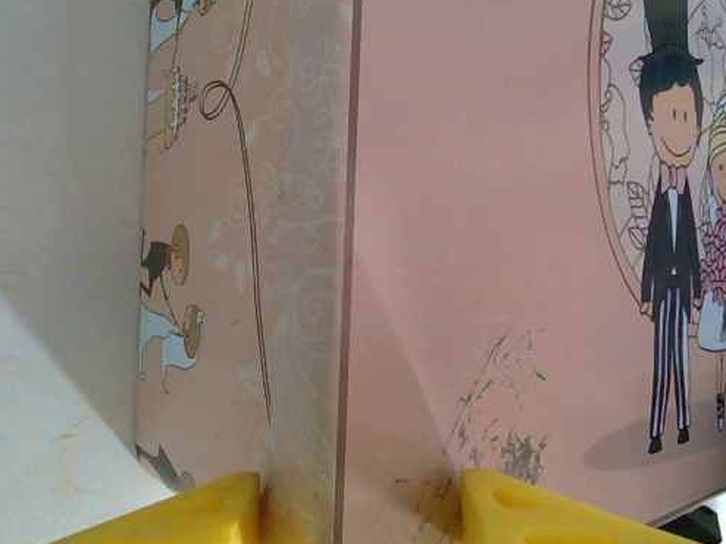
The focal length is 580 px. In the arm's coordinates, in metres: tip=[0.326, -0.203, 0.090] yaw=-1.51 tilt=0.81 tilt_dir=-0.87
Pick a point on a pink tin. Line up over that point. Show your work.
Pink tin: at (510, 230)
Where the gripper would land: (358, 502)
Offset right in the picture: about 0.027 m
Offset up in the picture: about 0.044 m
Picture right, in the arm's axes = (cos(yaw), sin(yaw)) = (cos(-1.51), sin(-1.51)) = (0.061, -0.998)
Picture up, in the arm's axes = (-sin(yaw), cos(yaw)) = (0.998, 0.061)
Move = offset right * picture right + offset up * picture up = 0.027 * (0.061, -0.998) + 0.044 * (0.998, 0.061) = (0.046, -0.024) m
Target = tip + move = (0.326, -0.203) + (0.046, -0.024) = (0.372, -0.227) m
Distance to move = sqrt(0.046^2 + (-0.024)^2) = 0.052 m
Lined up before the move (within 0.02 m)? 0.052 >= 0.02, so no
